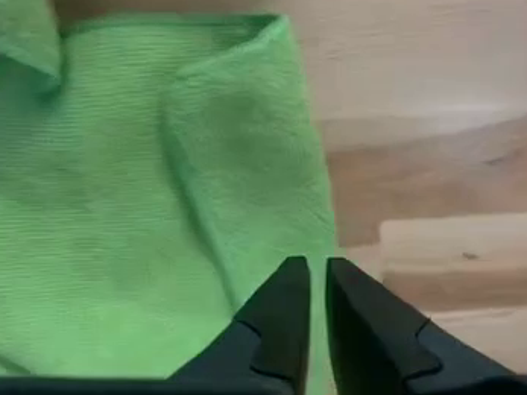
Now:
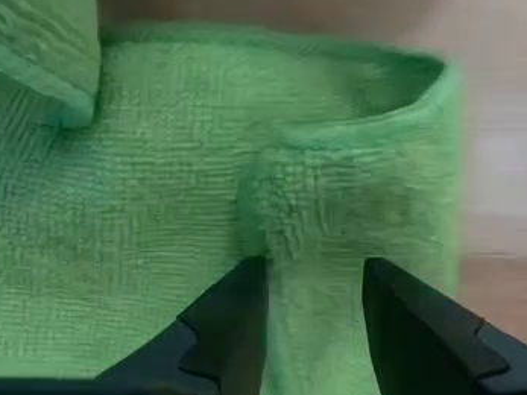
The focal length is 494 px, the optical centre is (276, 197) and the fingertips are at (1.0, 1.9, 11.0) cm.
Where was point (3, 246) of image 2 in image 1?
[18, 177]
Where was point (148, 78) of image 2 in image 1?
[91, 53]
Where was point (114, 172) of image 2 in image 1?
[79, 114]
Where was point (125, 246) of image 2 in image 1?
[96, 165]
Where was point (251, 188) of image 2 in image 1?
[166, 111]
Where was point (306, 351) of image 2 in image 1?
[228, 224]
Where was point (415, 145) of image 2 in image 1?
[261, 66]
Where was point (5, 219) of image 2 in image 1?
[17, 157]
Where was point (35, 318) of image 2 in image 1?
[46, 225]
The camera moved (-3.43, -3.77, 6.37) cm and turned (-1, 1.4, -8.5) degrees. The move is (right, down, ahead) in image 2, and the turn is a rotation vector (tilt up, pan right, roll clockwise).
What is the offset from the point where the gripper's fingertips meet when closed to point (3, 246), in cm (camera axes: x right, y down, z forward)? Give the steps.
In image 1: (18, 177)
Lens distortion: small
With the camera's turn undone = (18, 177) rotated by (1, -1.4, 8.5) degrees = (9, 129)
Disparity in y = 129 - 246 = -117 px
Pixels from centre = 129 - 197 = -68 px
Depth = (focal length * move down - pixels from centre * move ahead) / disparity = (494 * (-3.77) - (-68) * 6.37) / (-117) = (-1862.38 - (-433.16)) / (-117) = -1429.22 / (-117) = 12.2 cm
Right of the camera = (x - centre x) * depth / focal length = (3 - 276) * 12.2 / 494 = -6.7 cm
Down from the camera = (y - centre y) * depth / focal length = (246 - 197) * 12.2 / 494 = 1.2 cm
Offset = (right, down, depth) - fingertips = (-6.7, 1.2, 12.2) - (1.0, 1.9, 11.0) = (-7.7, -0.7, 1.2) cm
Would closing now pinch that exact spot? no
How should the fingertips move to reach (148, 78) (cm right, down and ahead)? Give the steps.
In image 1: (91, 53)
Lens distortion: small
With the camera's turn undone = (91, 53) rotated by (1, -1.4, 8.5) degrees = (100, 15)
Disparity in y = 15 - 78 = -63 px
Pixels from centre = 15 - 197 = -182 px
Depth = (focal length * move down - pixels from centre * move ahead) / disparity = (494 * (-3.77) - (-182) * 6.37) / (-63) = (-1862.38 - (-1159.34)) / (-63) = -703.04 / (-63) = 11.2 cm
Right of the camera = (x - centre x) * depth / focal length = (148 - 276) * 11.2 / 494 = -2.9 cm
Down from the camera = (y - centre y) * depth / focal length = (78 - 197) * 11.2 / 494 = -2.7 cm
Offset = (right, down, depth) - fingertips = (-2.9, -2.7, 11.2) - (1.0, 1.9, 11.0) = (-3.9, -4.6, 0.2) cm
Would closing now pinch that exact spot? no
